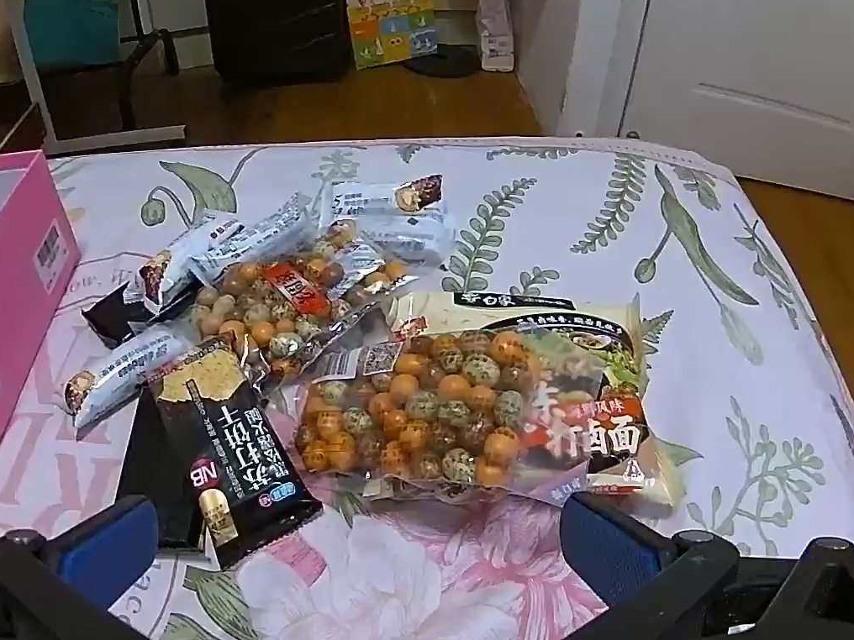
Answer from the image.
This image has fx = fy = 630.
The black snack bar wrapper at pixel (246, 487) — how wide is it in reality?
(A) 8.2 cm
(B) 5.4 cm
B
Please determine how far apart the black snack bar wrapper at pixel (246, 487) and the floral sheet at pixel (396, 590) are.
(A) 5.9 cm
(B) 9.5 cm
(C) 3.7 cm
B
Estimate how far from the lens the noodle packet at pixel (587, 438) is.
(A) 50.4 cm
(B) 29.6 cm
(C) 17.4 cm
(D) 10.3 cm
B
